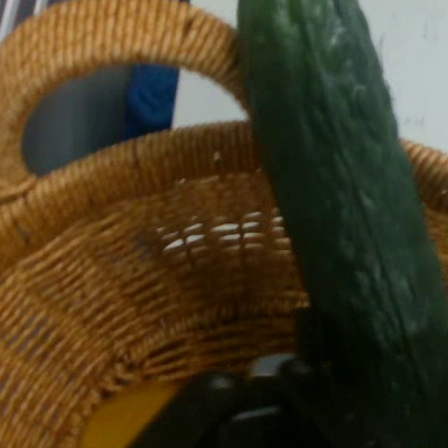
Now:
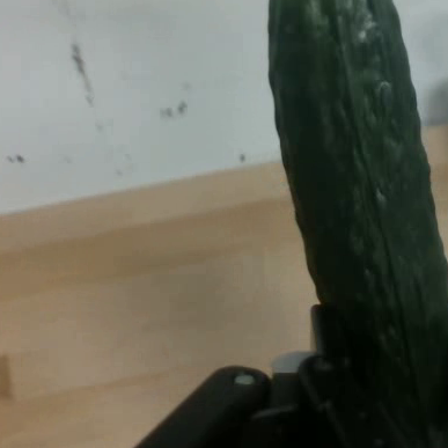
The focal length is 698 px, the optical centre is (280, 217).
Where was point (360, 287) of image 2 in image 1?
moved
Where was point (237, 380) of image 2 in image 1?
on the gripper
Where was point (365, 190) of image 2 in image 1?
moved
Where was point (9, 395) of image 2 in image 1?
out of view
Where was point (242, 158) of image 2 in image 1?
out of view
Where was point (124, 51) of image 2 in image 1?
out of view
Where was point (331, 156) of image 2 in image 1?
moved
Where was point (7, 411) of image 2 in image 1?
out of view
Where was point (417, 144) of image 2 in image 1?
moved
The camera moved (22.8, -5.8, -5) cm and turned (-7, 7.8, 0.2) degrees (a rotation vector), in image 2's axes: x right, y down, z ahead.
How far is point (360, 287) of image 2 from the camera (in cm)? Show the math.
In image 1: it moved, so can't triangulate
Depth by eye: about 15.2 cm
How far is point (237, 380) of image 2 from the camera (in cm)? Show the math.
In image 1: it moves with the camera, so can't triangulate
Depth by eye: about 13.1 cm
